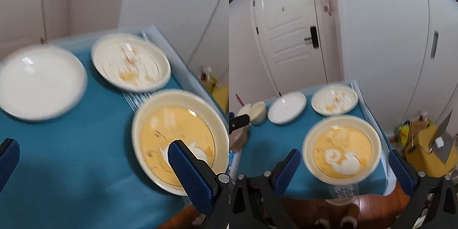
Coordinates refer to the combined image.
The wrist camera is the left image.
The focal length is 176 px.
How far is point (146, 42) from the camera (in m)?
0.451
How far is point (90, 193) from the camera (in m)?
0.262
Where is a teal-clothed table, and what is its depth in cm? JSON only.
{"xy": [65, 172], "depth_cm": 28.1}
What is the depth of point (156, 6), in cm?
52.2
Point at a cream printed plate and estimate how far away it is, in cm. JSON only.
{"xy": [130, 65], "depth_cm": 42.6}
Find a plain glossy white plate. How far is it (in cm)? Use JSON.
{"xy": [38, 85], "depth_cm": 37.8}
